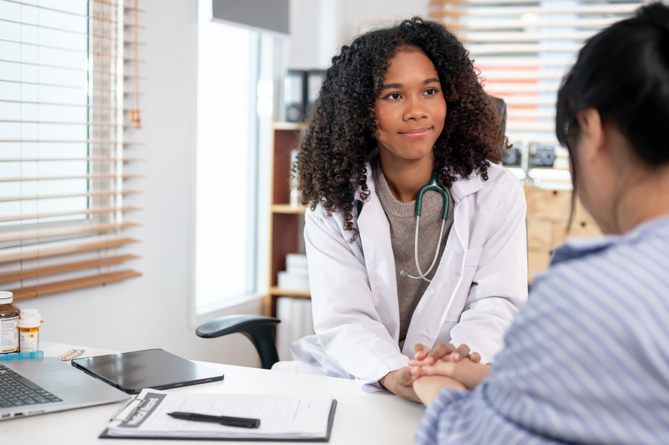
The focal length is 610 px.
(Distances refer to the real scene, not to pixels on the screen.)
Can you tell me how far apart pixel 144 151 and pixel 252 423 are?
63.3 inches

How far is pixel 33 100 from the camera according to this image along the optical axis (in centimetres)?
201

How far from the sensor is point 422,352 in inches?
46.6

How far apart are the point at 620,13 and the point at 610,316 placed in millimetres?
3096

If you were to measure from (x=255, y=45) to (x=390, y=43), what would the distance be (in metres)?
1.69

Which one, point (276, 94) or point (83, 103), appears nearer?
point (83, 103)

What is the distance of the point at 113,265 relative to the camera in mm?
2295

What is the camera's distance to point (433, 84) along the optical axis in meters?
1.64

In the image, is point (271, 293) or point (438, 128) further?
point (271, 293)

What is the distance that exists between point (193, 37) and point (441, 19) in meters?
1.55

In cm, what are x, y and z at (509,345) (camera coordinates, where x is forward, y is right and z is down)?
(75, 21, 15)

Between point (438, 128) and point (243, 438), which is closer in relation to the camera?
point (243, 438)

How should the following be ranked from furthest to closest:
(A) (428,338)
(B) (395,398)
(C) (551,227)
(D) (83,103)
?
1. (C) (551,227)
2. (D) (83,103)
3. (A) (428,338)
4. (B) (395,398)

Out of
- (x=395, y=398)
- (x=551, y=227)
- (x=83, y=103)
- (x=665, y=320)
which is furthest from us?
(x=551, y=227)

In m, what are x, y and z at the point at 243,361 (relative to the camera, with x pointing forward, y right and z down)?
(3.11, -0.46, 0.70)

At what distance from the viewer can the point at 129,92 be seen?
7.52 feet

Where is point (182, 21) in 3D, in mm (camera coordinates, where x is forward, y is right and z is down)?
(2512, -622, -821)

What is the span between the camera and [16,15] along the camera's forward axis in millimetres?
1933

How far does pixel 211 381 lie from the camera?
1.26 metres

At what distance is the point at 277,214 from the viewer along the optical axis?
327cm

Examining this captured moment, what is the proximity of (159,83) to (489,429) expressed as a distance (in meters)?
2.04

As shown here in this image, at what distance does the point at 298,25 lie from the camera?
3.33 m

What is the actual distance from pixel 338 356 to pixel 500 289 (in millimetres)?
442
